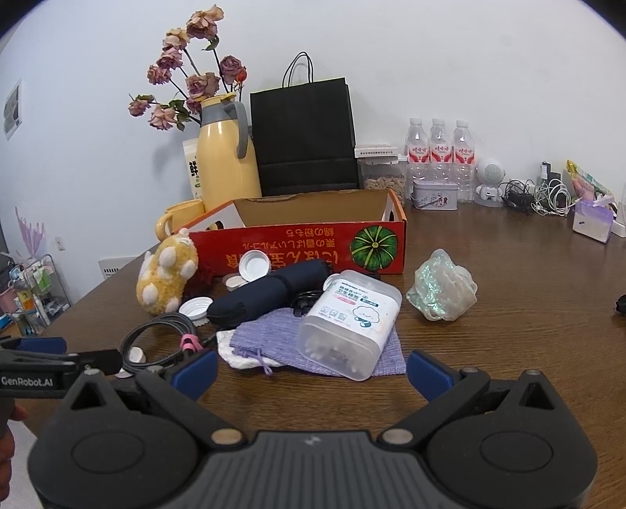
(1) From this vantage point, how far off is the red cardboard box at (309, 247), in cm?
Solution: About 36.3 centimetres
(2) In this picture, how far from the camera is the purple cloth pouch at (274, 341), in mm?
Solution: About 229 millimetres
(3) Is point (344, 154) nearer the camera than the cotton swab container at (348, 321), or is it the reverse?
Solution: The cotton swab container at (348, 321)
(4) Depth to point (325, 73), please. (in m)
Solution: About 0.644 metres
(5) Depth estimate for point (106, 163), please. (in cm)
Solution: About 89.9 centimetres
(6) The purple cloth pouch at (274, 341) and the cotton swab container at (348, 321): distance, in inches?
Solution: About 2.5 inches
